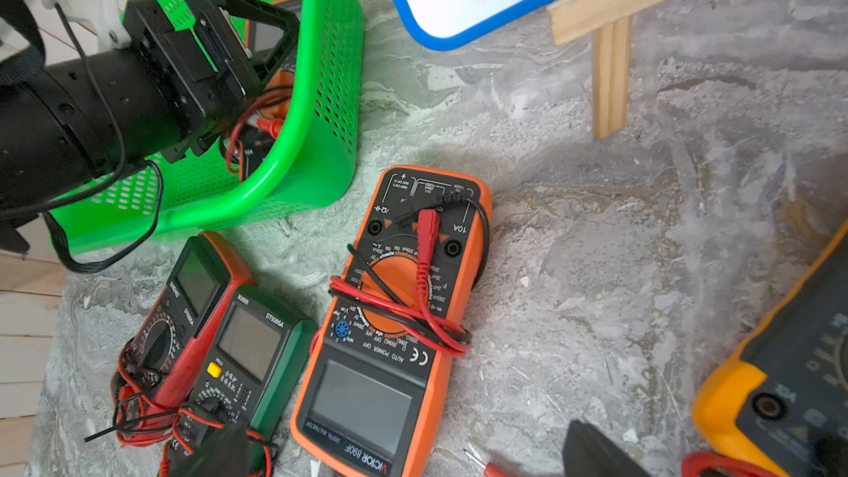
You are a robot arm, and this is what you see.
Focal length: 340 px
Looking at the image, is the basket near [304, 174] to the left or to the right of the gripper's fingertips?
left
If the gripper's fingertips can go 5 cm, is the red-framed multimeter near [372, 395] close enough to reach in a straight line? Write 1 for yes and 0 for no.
0
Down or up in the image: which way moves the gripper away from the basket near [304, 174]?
down
